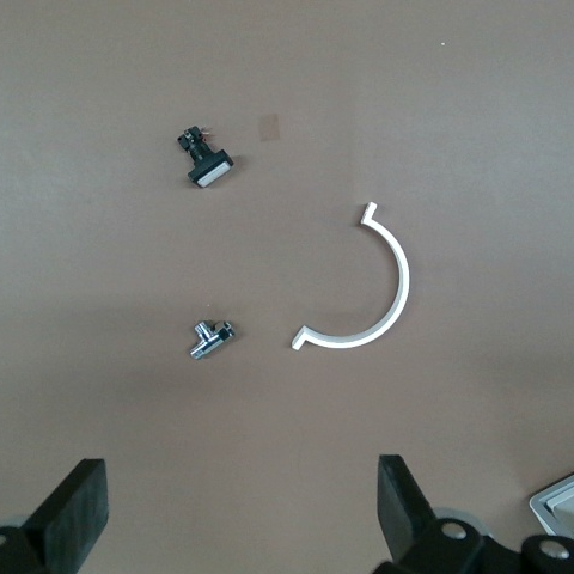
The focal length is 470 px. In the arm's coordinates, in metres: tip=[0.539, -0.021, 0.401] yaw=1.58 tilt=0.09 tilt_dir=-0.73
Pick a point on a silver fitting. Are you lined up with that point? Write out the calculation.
Silver fitting: at (208, 339)
Where the gripper would land: (286, 291)
Gap right in the picture ~ -0.092 m
Gap up in the picture ~ -0.053 m
Picture right, in the arm's axes = (cos(yaw), sin(yaw)) = (cos(1.58), sin(1.58)) = (-0.009, 1.000)
Picture up, in the arm's axes = (-sin(yaw), cos(yaw)) = (-1.000, -0.009)
Move = gap right * picture right + gap up * picture up = -0.092 * (-0.009, 1.000) + (-0.053) * (-1.000, -0.009) = (0.054, -0.092) m
Target = tip + move = (0.539, -0.021) + (0.054, -0.092) = (0.593, -0.113) m
Length of the move = sqrt(0.054**2 + (-0.092)**2) = 0.107 m
Lined up (within 0.02 m)? 0.107 >= 0.02, so no
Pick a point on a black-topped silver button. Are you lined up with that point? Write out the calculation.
Black-topped silver button: at (205, 162)
Where the gripper would land: (286, 291)
Gap right in the picture ~ -0.087 m
Gap up in the picture ~ 0.151 m
Picture right, in the arm's axes = (cos(yaw), sin(yaw)) = (cos(1.58), sin(1.58)) = (-0.009, 1.000)
Picture up, in the arm's axes = (-sin(yaw), cos(yaw)) = (-1.000, -0.009)
Move = gap right * picture right + gap up * picture up = -0.087 * (-0.009, 1.000) + 0.151 * (-1.000, -0.009) = (-0.150, -0.088) m
Target = tip + move = (0.539, -0.021) + (-0.150, -0.088) = (0.389, -0.109) m
Length of the move = sqrt((-0.150)**2 + (-0.088)**2) = 0.174 m
Lined up (within 0.02 m)? 0.174 >= 0.02, so no
